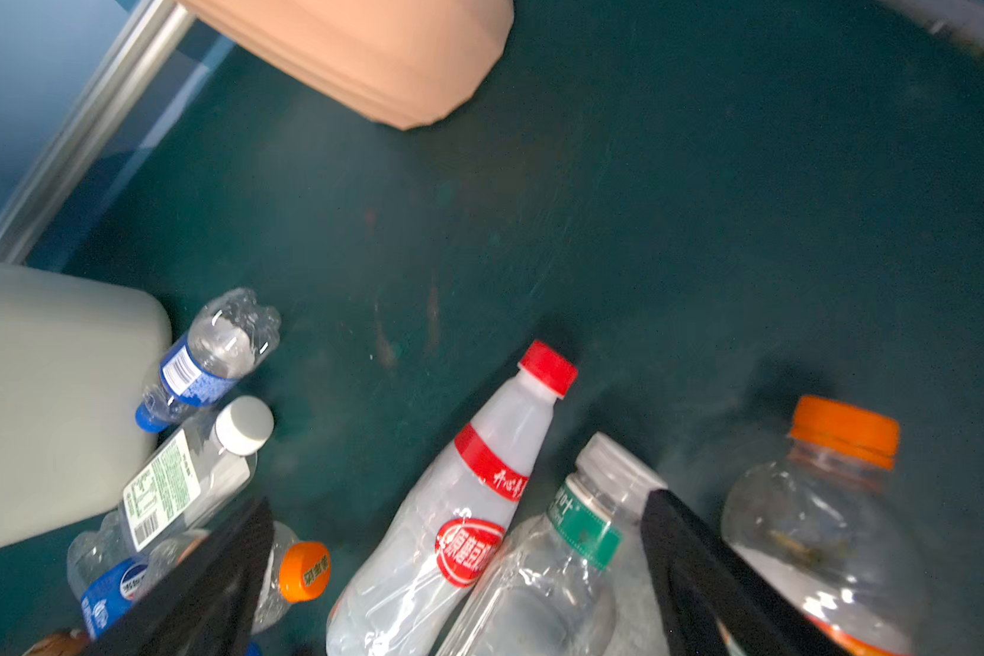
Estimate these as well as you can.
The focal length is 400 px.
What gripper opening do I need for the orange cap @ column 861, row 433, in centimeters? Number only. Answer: 1.8
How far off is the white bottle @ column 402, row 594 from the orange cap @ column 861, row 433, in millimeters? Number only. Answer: 218
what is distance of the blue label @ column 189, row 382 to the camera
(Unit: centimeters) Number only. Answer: 31.4
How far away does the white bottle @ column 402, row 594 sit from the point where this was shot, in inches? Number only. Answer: 8.4
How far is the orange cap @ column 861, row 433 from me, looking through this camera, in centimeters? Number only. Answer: 15.3
